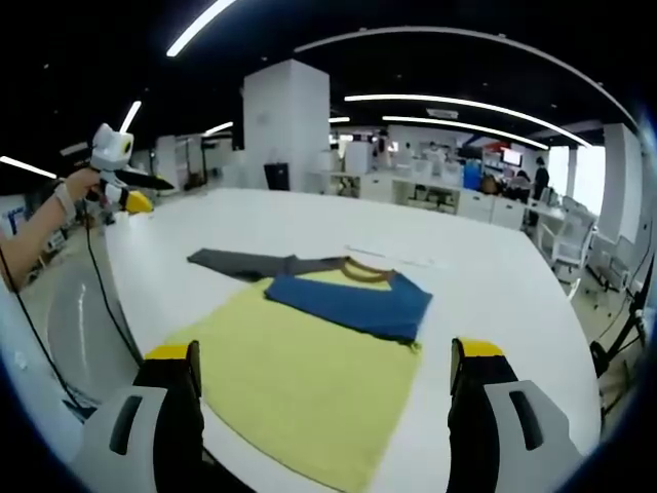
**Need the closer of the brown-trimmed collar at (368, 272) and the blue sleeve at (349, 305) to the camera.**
blue sleeve

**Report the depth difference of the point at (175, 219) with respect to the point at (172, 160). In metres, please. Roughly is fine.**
-4.33

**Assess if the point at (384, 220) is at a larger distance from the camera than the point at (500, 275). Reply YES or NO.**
YES.

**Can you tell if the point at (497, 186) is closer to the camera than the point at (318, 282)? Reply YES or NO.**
NO.

